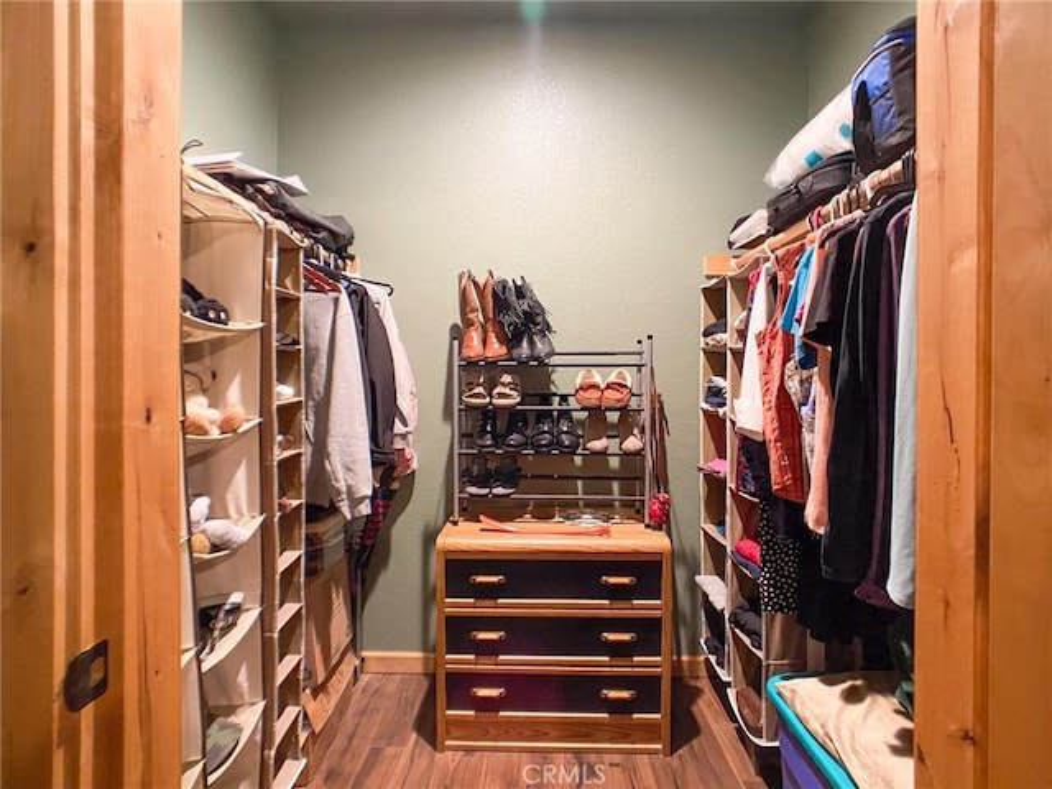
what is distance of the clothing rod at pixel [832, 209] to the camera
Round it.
140 centimetres
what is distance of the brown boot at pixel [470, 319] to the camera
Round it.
208 centimetres
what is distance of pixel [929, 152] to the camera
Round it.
77 centimetres
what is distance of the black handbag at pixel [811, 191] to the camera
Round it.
153 centimetres
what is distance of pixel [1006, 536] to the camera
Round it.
70 centimetres
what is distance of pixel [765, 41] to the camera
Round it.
227 centimetres
